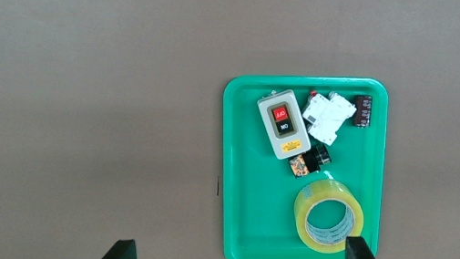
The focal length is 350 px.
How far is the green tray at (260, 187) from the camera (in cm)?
58.0
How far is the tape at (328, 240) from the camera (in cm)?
56.9
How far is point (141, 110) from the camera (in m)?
0.586
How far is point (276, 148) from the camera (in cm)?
55.0
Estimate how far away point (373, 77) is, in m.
0.586
